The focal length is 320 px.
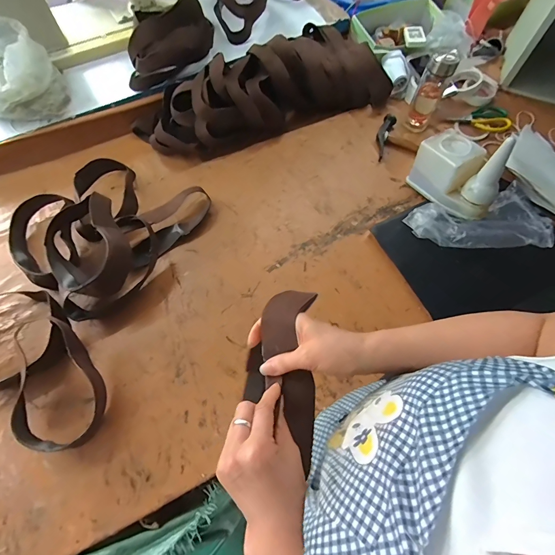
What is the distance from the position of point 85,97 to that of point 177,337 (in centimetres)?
83.5

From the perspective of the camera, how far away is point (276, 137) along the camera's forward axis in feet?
2.951

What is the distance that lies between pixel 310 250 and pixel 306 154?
30.0 cm

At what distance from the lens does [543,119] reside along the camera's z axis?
91.4cm

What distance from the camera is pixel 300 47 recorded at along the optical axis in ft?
2.852

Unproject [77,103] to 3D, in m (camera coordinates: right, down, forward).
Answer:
(-0.608, -0.529, 0.989)

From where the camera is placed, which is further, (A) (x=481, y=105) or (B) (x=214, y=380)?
(A) (x=481, y=105)

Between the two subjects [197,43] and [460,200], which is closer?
[460,200]

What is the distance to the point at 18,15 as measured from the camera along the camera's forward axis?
2.613 feet

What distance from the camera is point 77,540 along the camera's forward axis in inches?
21.46

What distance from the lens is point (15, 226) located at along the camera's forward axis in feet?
2.362

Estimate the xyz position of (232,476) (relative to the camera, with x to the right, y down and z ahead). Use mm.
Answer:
(-41, 180, 294)

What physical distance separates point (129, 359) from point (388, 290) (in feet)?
1.872

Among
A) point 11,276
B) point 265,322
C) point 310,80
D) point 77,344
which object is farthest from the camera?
point 310,80

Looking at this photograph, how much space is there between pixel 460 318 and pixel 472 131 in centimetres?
79.3

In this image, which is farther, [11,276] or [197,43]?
[197,43]

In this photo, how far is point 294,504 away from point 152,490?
399mm

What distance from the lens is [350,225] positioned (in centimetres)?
79.5

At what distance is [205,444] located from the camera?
605mm

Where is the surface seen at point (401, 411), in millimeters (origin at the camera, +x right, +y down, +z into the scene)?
(96, 103, 250)

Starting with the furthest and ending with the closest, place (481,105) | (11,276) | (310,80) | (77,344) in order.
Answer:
(481,105) > (310,80) > (11,276) > (77,344)

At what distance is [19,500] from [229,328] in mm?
463

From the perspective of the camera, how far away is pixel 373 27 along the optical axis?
110.3 centimetres
